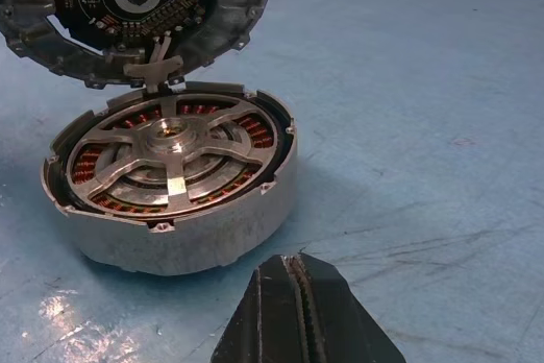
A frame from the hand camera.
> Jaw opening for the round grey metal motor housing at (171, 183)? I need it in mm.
85 mm
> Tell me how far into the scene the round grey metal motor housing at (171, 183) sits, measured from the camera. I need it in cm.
14.4 cm
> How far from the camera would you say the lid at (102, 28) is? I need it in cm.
16.4 cm
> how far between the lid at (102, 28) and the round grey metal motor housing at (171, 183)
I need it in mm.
74 mm
